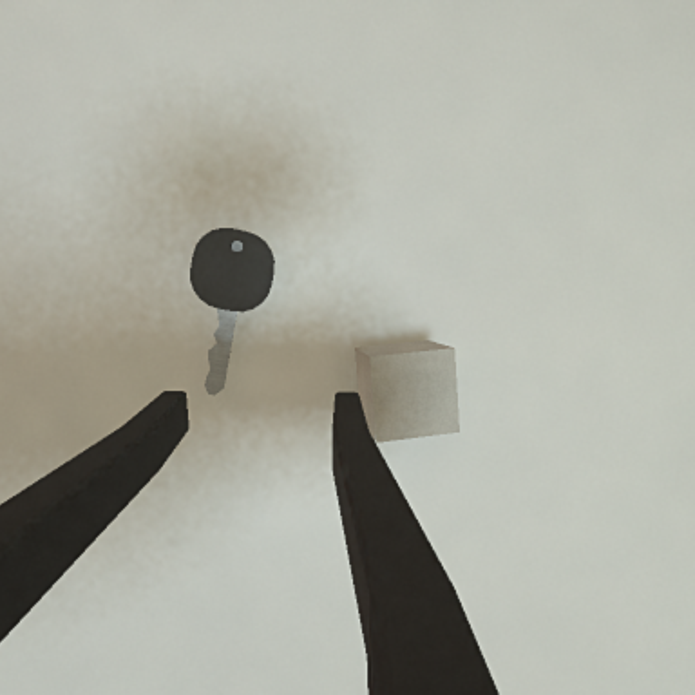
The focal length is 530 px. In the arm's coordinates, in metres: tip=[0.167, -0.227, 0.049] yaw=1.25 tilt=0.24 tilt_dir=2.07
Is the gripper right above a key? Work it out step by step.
Key: pixel (228, 288)
Spot straight below the gripper: (262, 382)
Gap right in the image ~ -0.010 m
Gap up in the image ~ 0.034 m
Image right, in the arm's axes = (cos(yaw), sin(yaw)) = (cos(1.25), sin(1.25)) = (0.315, 0.949)
Image up, in the arm's axes = (-sin(yaw), cos(yaw)) = (-0.949, 0.315)
Move = gap right * image right + gap up * image up = -0.010 * (0.315, 0.949) + 0.034 * (-0.949, 0.315) = (-0.035, 0.001) m
Goal = tip + move = (0.167, -0.227) + (-0.035, 0.001) = (0.132, -0.226) m
Length of the move = sqrt((-0.035)**2 + 0.001**2) = 0.035 m
Lined up (within 0.02 m)? 0.035 >= 0.02, so no
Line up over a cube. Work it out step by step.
Cube: pixel (408, 390)
Spot straight below the gripper: (262, 382)
Gap right in the image ~ 0.047 m
Gap up in the image ~ 0.002 m
Image right, in the arm's axes = (cos(yaw), sin(yaw)) = (cos(1.25), sin(1.25)) = (0.315, 0.949)
Image up, in the arm's axes = (-sin(yaw), cos(yaw)) = (-0.949, 0.315)
Move = gap right * image right + gap up * image up = 0.047 * (0.315, 0.949) + 0.002 * (-0.949, 0.315) = (0.013, 0.045) m
Goal = tip + move = (0.167, -0.227) + (0.013, 0.045) = (0.180, -0.182) m
Length of the move = sqrt(0.013**2 + 0.045**2) = 0.047 m
Lined up to begin with (within 0.02 m)? 0.047 >= 0.02, so no
